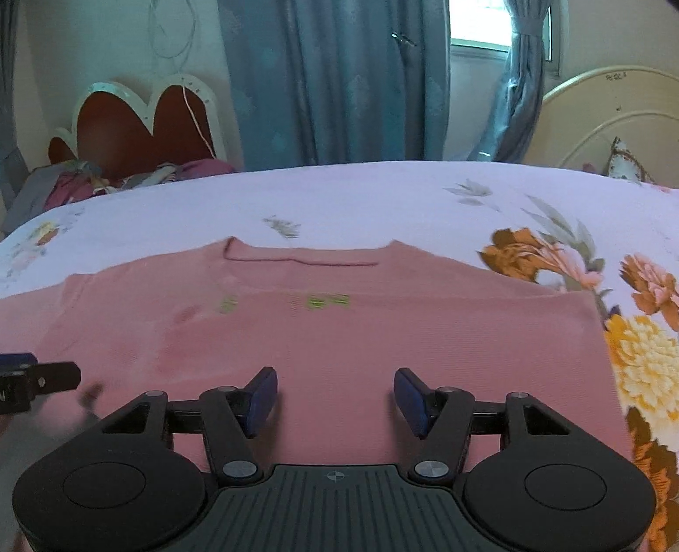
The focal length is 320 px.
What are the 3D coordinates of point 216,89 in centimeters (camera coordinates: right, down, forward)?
(-54.0, -83.9, 121.7)

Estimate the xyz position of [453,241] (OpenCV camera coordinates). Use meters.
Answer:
(0.110, -0.034, 0.304)

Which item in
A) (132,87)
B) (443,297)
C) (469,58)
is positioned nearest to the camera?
(443,297)

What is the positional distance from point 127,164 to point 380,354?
1801mm

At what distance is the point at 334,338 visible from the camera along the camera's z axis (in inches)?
8.69

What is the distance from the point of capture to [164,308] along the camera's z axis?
0.848ft

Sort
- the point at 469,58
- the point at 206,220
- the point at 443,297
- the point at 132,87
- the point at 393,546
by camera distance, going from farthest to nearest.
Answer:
1. the point at 132,87
2. the point at 469,58
3. the point at 206,220
4. the point at 443,297
5. the point at 393,546

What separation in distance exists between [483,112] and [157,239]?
1.26 meters

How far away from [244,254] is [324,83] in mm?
1057

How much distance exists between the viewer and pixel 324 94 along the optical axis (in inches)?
44.11

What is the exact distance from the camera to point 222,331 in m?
0.23

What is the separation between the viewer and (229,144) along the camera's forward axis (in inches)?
53.71

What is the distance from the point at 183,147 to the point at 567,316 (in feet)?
5.25

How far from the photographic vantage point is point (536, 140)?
1.06m

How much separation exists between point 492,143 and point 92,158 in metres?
2.05

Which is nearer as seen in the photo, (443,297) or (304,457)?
(304,457)

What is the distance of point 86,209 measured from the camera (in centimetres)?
52.6

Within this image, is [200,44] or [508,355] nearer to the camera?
[508,355]

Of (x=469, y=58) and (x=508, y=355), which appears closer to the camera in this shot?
(x=508, y=355)

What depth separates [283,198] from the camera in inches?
16.20

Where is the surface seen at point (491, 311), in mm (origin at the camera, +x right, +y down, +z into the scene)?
(114, 25, 227)

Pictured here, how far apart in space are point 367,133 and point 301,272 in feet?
3.52

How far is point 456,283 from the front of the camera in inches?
10.05
